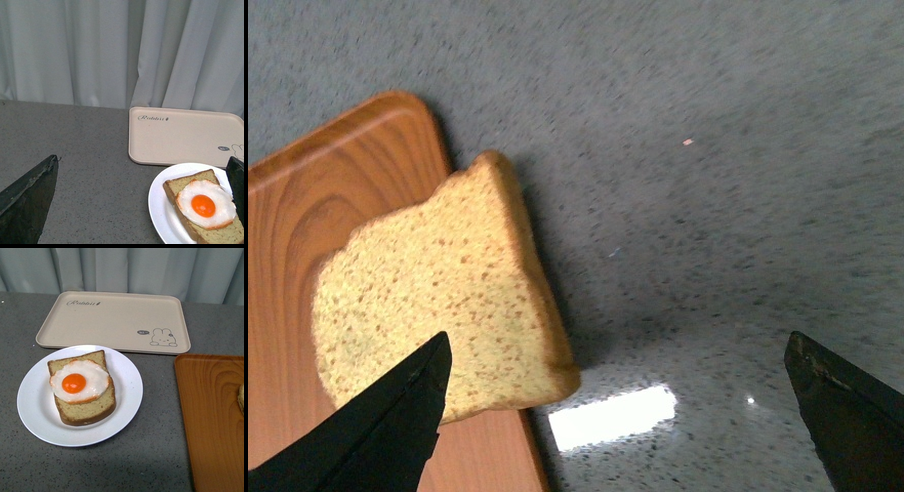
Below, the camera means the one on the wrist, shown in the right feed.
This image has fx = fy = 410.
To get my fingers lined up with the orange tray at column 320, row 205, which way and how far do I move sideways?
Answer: 166 millimetres to the left
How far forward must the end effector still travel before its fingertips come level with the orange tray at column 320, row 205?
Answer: ~153 millimetres
